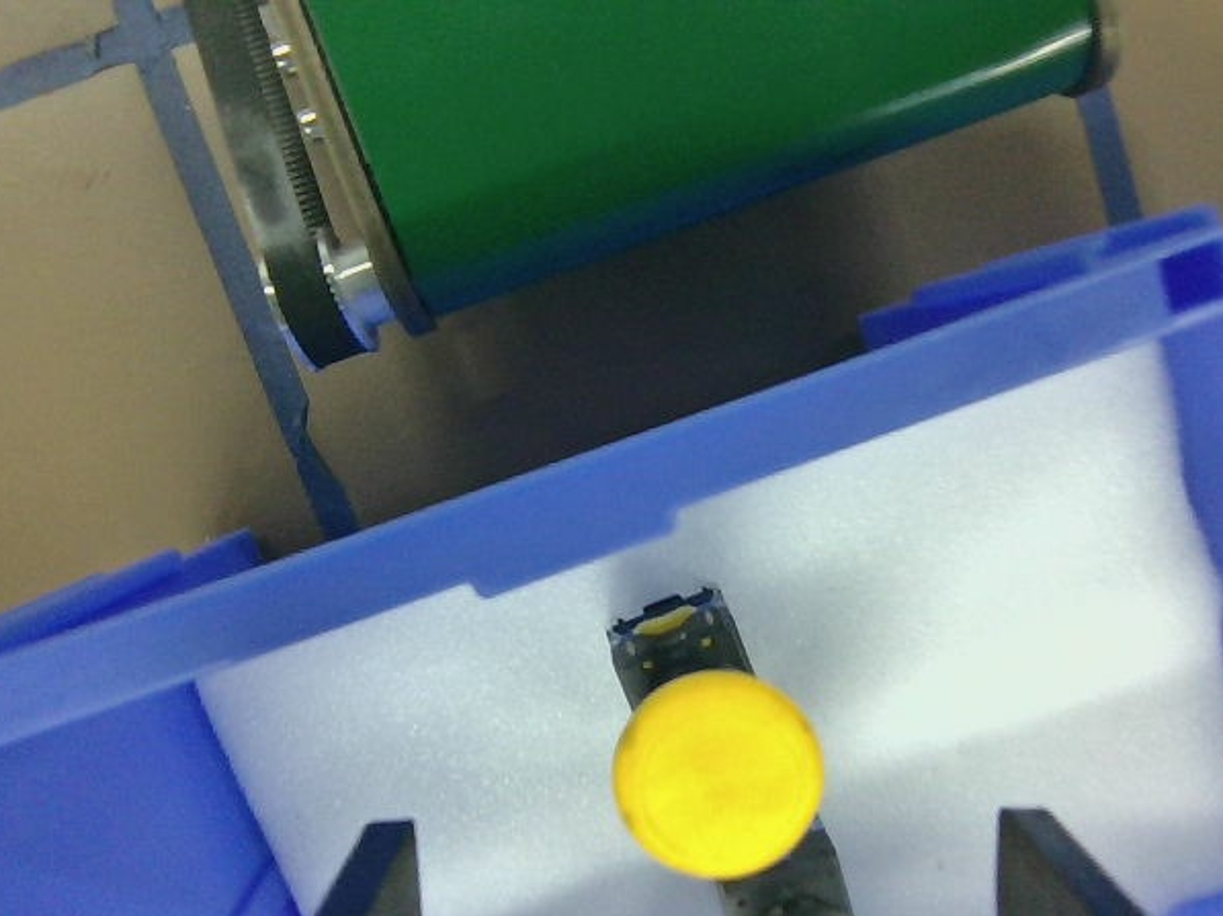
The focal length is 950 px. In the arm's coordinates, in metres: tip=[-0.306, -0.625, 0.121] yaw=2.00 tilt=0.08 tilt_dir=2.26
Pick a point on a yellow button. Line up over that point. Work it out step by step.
Yellow button: pixel (718, 767)
Spot straight below the gripper: (696, 822)
Gap right in the picture ≈ 0.003 m
Gap up in the picture ≈ 0.010 m
Picture right, in the arm's axes = (cos(yaw), sin(yaw)) = (cos(2.00), sin(2.00)) = (-0.416, 0.909)
Picture up, in the arm's axes = (-sin(yaw), cos(yaw)) = (-0.909, -0.416)
Move = gap right × picture right + gap up × picture up = 0.003 × (-0.416, 0.909) + 0.010 × (-0.909, -0.416) = (-0.010, -0.001) m
New position = tip + move = (-0.306, -0.625) + (-0.010, -0.001) = (-0.316, -0.626) m
Distance to move = √((-0.010)² + (-0.001)²) = 0.010 m
Lined up to begin with (within 0.02 m)? 0.010 < 0.02, so yes
